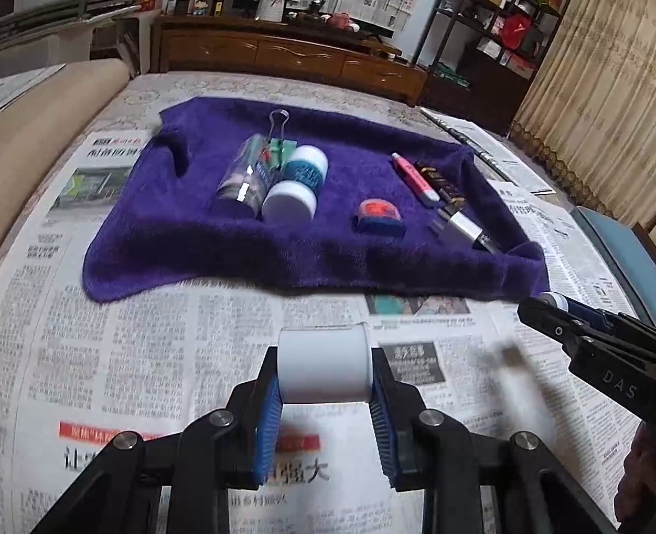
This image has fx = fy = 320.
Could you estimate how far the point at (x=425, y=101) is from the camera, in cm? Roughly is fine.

214 centimeters

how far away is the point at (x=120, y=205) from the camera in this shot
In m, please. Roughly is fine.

0.17 meters

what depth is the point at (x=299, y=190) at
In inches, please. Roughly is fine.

8 inches

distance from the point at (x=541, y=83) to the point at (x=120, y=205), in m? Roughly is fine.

3.05 meters

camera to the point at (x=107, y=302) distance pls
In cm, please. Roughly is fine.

16 centimeters

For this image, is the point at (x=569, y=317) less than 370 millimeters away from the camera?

yes

